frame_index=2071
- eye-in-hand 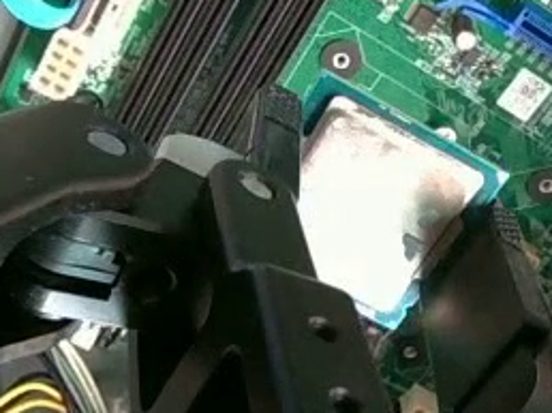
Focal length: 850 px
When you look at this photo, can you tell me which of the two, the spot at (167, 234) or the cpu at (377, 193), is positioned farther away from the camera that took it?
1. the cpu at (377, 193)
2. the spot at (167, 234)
1
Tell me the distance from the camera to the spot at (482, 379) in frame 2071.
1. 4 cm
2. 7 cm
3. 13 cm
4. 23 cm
3
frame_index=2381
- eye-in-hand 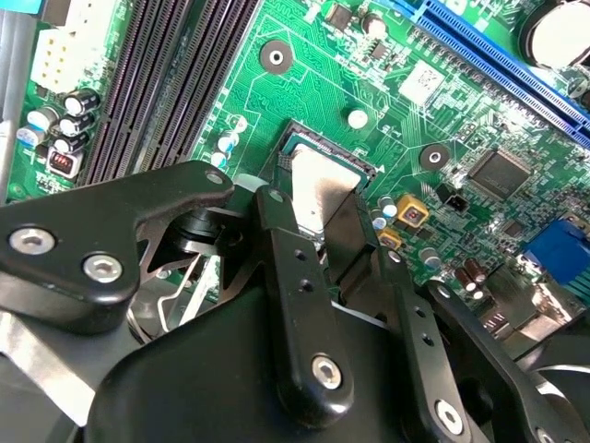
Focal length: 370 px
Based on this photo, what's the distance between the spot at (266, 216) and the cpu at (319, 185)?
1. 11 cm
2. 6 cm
2
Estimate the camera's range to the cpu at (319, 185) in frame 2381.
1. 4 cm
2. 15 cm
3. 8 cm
2
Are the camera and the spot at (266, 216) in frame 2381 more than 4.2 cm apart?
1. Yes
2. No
1
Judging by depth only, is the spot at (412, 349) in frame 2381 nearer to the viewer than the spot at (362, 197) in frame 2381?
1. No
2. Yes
2
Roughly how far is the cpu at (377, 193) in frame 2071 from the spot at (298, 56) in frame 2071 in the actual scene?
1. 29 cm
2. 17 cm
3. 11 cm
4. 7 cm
3
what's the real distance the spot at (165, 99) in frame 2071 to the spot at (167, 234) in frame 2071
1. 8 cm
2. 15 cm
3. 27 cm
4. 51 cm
2
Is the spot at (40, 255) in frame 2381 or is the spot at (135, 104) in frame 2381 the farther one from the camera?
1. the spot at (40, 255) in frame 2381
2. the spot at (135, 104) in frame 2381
2
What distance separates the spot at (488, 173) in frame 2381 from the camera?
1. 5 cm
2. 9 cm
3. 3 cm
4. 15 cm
4
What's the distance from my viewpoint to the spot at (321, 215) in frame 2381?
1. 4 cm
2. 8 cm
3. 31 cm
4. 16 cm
4
